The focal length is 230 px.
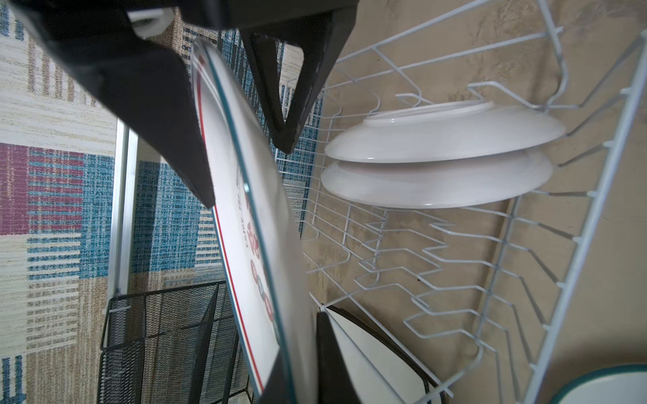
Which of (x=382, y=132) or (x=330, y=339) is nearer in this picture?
(x=330, y=339)

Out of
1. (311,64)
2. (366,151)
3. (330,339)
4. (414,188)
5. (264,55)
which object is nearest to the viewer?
(330,339)

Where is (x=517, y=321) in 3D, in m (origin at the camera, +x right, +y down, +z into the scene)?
(0.209, 0.119, 0.227)

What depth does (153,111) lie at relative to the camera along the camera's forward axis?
57mm

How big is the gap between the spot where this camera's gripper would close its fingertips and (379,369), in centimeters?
29.8

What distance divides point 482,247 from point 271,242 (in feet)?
0.950

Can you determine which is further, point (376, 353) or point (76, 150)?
point (76, 150)

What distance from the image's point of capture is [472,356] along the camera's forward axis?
0.259 m

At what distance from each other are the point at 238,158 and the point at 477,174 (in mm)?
152

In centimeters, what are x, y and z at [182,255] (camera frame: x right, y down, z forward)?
(-28.5, 12.6, 50.3)

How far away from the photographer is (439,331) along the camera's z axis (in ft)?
0.952

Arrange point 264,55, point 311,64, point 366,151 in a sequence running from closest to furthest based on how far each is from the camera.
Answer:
point 311,64 → point 264,55 → point 366,151

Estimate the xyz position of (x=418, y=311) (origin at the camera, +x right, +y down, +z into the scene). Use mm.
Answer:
(151, 153, 317)

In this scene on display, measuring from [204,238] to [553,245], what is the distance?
0.566m

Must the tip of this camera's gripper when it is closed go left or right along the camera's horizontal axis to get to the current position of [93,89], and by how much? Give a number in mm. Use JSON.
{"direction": "left", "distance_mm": 44}

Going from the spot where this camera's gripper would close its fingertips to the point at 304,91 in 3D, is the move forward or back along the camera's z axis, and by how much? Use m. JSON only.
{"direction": "forward", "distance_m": 0.019}

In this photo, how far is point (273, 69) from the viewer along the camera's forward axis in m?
0.132

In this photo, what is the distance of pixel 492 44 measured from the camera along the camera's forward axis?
260mm

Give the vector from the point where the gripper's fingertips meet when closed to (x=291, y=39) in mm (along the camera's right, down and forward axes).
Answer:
(-8, -118, 10)

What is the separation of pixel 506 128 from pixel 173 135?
0.584 ft

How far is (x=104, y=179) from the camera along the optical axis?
16.06 inches

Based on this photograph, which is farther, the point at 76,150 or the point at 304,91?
the point at 76,150

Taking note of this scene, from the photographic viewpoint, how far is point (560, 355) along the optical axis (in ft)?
0.661

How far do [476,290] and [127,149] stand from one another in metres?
0.546

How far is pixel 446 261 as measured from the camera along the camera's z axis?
288 millimetres

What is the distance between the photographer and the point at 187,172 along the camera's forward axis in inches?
3.30

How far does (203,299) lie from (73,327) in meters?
0.221
